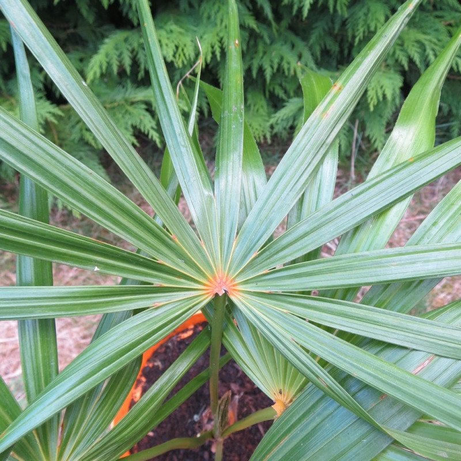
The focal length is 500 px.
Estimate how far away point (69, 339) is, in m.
0.875
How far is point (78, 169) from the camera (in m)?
0.380
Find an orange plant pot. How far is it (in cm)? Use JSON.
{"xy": [148, 356], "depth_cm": 69.8}
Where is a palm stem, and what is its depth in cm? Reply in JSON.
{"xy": [215, 356], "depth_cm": 46.1}
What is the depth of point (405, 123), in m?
0.453
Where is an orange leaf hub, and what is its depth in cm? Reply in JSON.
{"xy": [220, 285], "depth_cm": 43.0}
